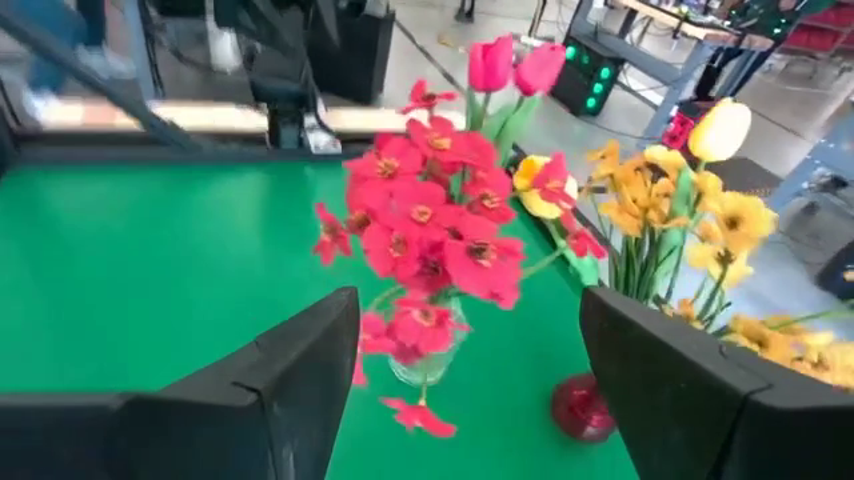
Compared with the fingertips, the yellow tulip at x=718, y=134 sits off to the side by 20 centimetres to the right.
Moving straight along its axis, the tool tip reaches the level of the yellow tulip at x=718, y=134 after 22 centimetres.
